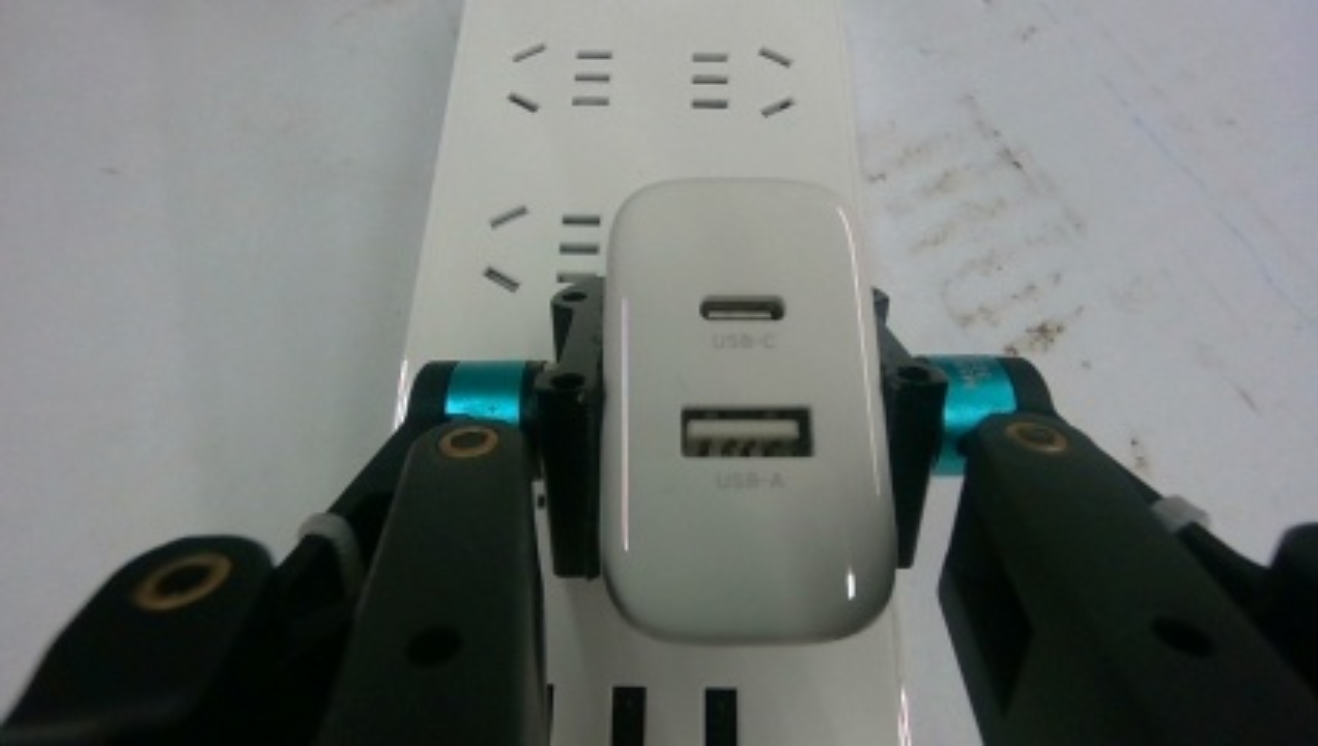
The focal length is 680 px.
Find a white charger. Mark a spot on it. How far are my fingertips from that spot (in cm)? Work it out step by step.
Where the fingertips would meet: pixel (711, 411), depth: about 11.2 cm
White charger: pixel (753, 411), depth: about 8.1 cm
Ahead = object depth - fingertip depth = 8.1 - 11.2 = -3.1 cm
Right of the fingertips: about 0.3 cm
Down from the fingertips: about -0.2 cm
Total distance = sqrt(ahead^2 + right^2 + down^2) = sqrt((-3.1)^2 + 0.3^2 + (-0.2)^2) = 3.1 cm
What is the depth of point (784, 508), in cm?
7.7
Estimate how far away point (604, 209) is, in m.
0.132
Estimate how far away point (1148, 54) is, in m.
0.186
